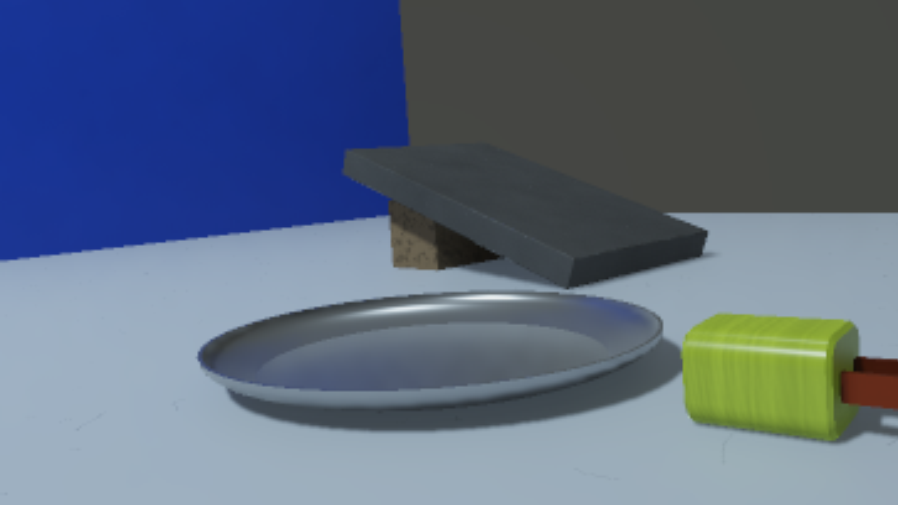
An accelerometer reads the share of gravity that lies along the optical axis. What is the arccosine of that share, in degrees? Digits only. 84
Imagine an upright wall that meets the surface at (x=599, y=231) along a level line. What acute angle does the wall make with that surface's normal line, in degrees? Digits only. 20
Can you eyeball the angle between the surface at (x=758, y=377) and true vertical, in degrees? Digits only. 0
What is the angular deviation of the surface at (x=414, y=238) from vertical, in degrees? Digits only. 0
